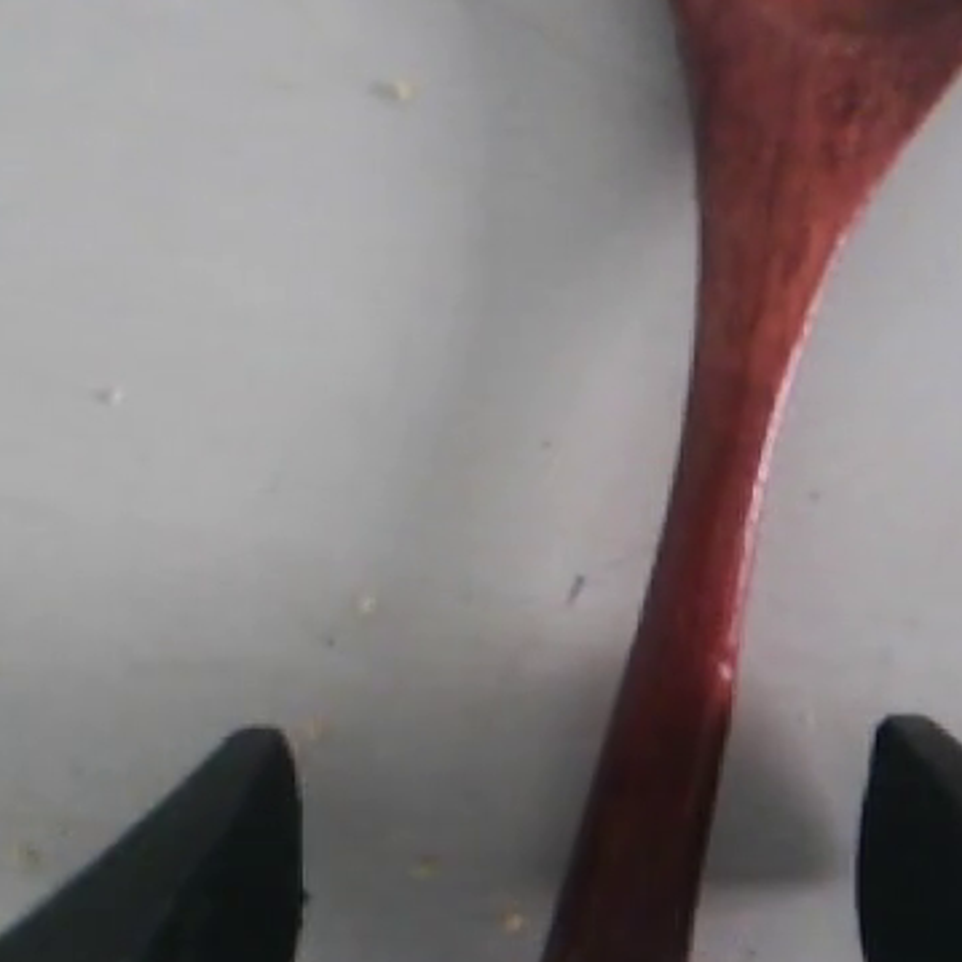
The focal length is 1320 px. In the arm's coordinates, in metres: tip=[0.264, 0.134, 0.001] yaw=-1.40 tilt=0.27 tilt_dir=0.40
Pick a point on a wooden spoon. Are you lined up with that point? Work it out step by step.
Wooden spoon: at (834, 1)
Going straight down, the gripper lands at: (577, 809)
Error right in the image ≈ 0.021 m
Error up in the image ≈ 0.073 m
Image right, in the arm's axes = (cos(yaw), sin(yaw)) = (cos(-1.40), sin(-1.40)) = (0.170, -0.985)
Image up, in the arm's axes = (-sin(yaw), cos(yaw)) = (0.985, 0.170)
Move = error right × image right + error up × image up = 0.021 × (0.170, -0.985) + 0.073 × (0.985, 0.170) = (0.075, -0.008) m
Goal = tip + move = (0.264, 0.134) + (0.075, -0.008) = (0.339, 0.126) m
Length of the move = √(0.075² + (-0.008)²) = 0.075 m
Lined up (within 0.02 m)? 0.075 ≥ 0.02, so no
